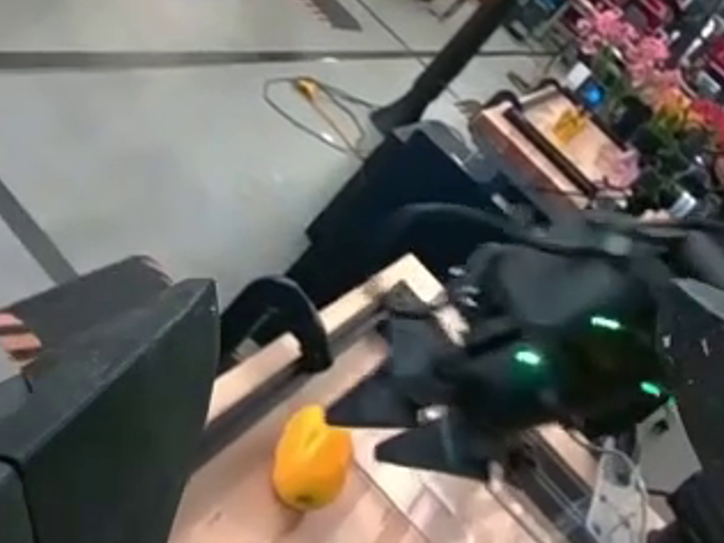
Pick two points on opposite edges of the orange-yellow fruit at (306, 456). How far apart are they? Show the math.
Actual size ≈ 5.2 cm
Edges: (279, 443), (345, 476)
Size in the image = √((345 - 279)² + (476 - 443)²) = 74 px
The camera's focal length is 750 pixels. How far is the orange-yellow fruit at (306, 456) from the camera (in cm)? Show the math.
Distance from the camera = focal length · actual size / size in the image = 750 · 5.2 / 74 = 52.7 cm
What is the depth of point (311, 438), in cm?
52.6
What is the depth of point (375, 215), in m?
1.850
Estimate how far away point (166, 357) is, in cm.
8.6
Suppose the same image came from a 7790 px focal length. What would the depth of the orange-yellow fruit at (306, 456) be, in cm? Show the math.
Distance from the camera = focal length · actual size / size in the image = 7790 · 5.2 / 74 = 547.4 cm
